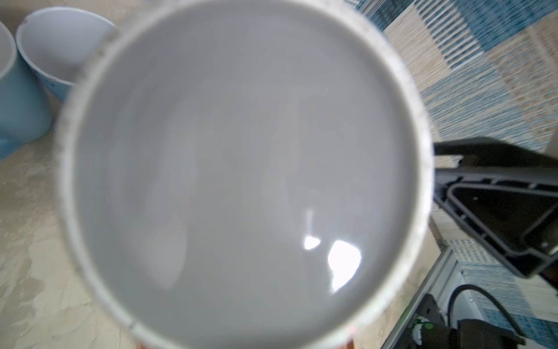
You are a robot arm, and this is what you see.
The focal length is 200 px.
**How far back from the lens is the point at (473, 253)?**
22.1 inches

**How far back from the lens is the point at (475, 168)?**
4.7 inches

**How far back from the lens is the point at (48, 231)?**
8.2 inches

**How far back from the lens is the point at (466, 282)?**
22.8 inches

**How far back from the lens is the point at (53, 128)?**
9.3 inches

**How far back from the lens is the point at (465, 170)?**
4.7 inches

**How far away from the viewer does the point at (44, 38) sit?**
7.1 inches

